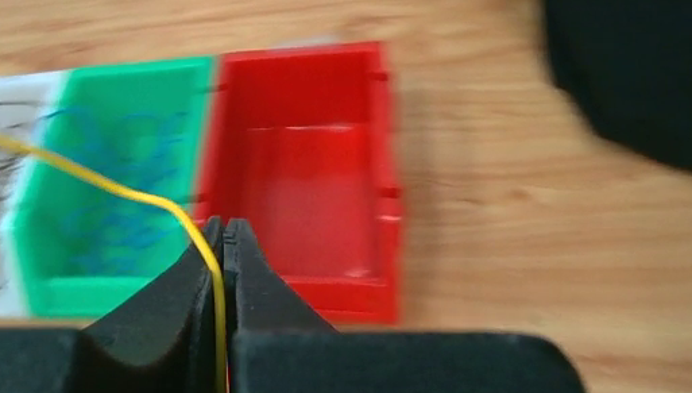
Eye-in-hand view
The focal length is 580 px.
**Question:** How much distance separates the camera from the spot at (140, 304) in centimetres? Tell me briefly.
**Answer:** Depth: 8.7 cm.

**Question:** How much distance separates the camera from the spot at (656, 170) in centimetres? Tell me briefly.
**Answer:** Depth: 41.7 cm.

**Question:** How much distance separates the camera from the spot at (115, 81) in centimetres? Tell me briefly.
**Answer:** Depth: 41.3 cm.

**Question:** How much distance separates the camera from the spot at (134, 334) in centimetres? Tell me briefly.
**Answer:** Depth: 7.4 cm.

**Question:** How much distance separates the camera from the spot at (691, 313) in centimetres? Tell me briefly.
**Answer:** Depth: 36.6 cm.

